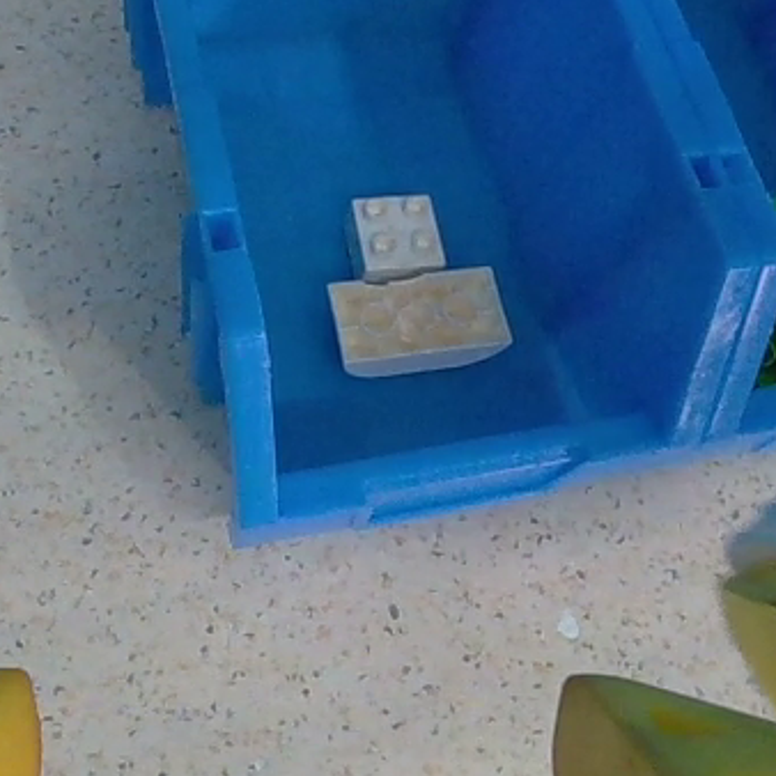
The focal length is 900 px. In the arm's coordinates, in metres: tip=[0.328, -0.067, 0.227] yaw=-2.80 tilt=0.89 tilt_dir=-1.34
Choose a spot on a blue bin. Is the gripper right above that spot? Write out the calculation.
Blue bin: at (607, 49)
Spot straight below the gripper: (209, 760)
Offset right in the picture ≈ 0.114 m
Offset up in the picture ≈ 0.211 m
Picture right, in the arm's axes = (cos(yaw), sin(yaw)) = (cos(-2.80), sin(-2.80)) = (-0.942, -0.335)
Picture up, in the arm's axes = (-sin(yaw), cos(yaw)) = (0.335, -0.942)
Move = offset right × picture right + offset up × picture up = 0.114 × (-0.942, -0.335) + 0.211 × (0.335, -0.942) = (-0.037, -0.237) m
Goal = tip + move = (0.328, -0.067) + (-0.037, -0.237) = (0.291, -0.304) m
Length of the move = √((-0.037)² + (-0.237)²) = 0.240 m
Lined up (within 0.02 m)? 0.240 ≥ 0.02, so no
